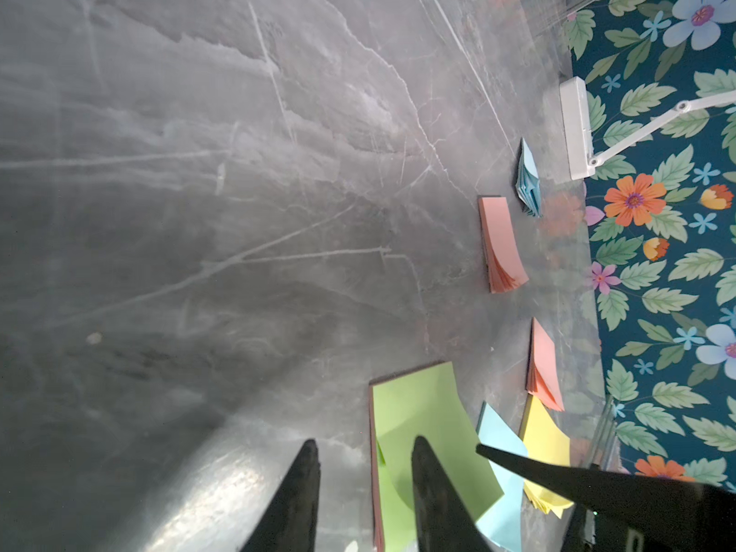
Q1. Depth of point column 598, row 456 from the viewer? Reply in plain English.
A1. From where the picture was taken, point column 598, row 456 is about 49.5 cm away.

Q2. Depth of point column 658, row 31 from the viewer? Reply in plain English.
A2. From where the picture was taken, point column 658, row 31 is about 52.1 cm away.

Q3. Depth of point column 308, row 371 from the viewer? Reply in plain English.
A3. From where the picture was taken, point column 308, row 371 is about 13.3 cm away.

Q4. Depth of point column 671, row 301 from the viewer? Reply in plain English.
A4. From where the picture was taken, point column 671, row 301 is about 56.1 cm away.

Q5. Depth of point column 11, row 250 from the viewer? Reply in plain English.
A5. From where the picture was taken, point column 11, row 250 is about 7.7 cm away.

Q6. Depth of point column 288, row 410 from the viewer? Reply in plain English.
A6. From where the picture was taken, point column 288, row 410 is about 12.5 cm away.

